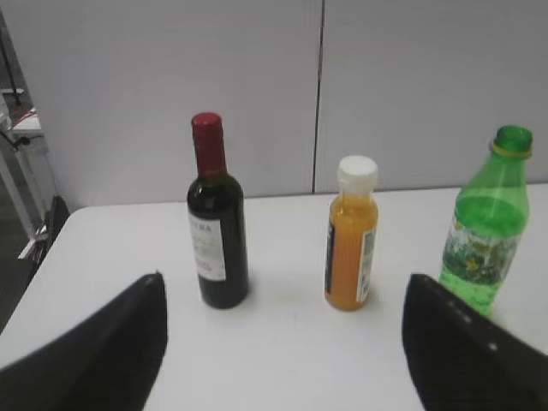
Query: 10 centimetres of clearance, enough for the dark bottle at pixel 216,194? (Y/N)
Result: Y.
